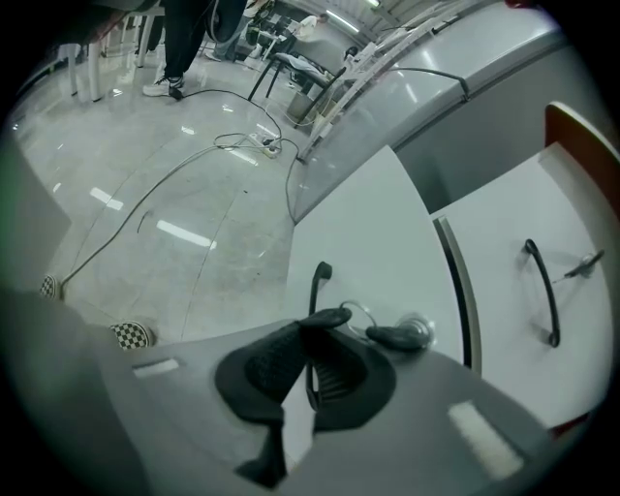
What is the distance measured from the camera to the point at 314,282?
12.3cm

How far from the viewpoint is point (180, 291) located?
1.024 ft

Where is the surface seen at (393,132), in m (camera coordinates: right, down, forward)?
(0.191, -0.258, 0.252)

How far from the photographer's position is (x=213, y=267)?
0.386 metres

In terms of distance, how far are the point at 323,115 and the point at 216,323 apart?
1502mm

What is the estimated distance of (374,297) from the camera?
104 mm

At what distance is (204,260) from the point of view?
0.379m

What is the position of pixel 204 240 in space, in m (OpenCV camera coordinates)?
(-0.318, -0.021, 0.397)

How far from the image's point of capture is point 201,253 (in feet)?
1.242

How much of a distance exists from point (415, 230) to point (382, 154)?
8.5 centimetres

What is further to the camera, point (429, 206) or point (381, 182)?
point (429, 206)

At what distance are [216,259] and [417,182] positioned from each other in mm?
644

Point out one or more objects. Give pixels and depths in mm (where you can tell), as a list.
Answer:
- key (403, 335)
- black drawer handle (317, 281): 124 mm

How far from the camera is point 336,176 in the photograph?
1.311 ft

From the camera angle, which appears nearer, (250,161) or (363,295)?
(363,295)

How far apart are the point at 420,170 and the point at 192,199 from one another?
2.348ft

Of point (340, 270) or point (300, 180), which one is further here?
point (300, 180)

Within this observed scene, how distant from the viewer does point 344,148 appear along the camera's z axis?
1.367 ft
